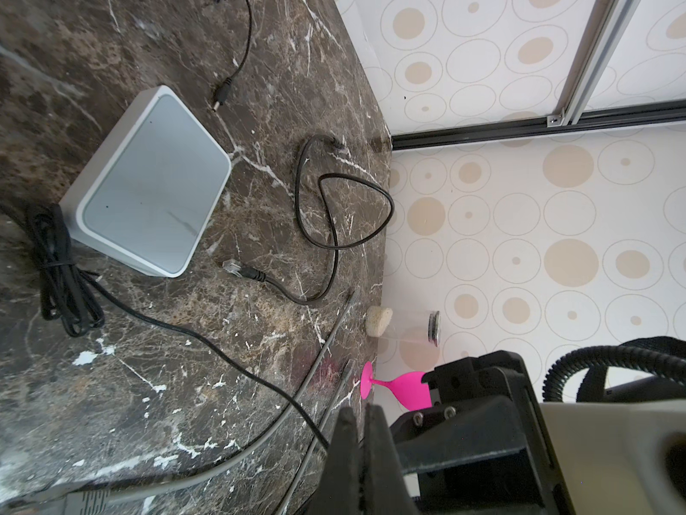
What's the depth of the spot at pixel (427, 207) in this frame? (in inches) 31
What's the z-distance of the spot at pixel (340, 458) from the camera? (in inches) 3
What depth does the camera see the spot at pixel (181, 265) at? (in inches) 8
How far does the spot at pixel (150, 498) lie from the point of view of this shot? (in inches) 8
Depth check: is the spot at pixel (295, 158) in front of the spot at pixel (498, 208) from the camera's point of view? Yes.
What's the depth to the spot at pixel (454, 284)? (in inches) 29
